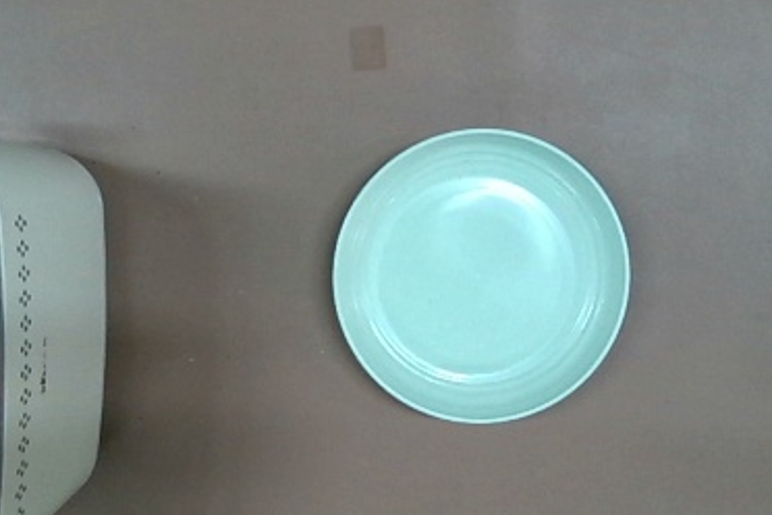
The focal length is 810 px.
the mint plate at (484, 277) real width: 200 mm
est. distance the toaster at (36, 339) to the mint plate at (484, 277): 290 mm
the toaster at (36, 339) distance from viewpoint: 436 mm
